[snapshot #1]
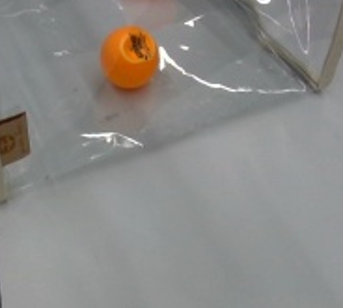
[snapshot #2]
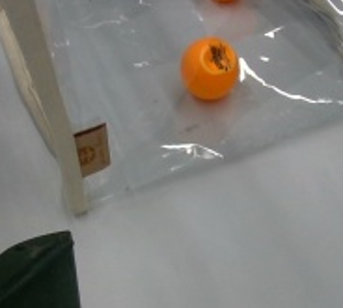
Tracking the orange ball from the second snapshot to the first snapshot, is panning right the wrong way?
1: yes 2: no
1
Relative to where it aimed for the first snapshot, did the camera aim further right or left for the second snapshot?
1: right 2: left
2
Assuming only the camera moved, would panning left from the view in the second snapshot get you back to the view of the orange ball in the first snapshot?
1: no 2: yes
1
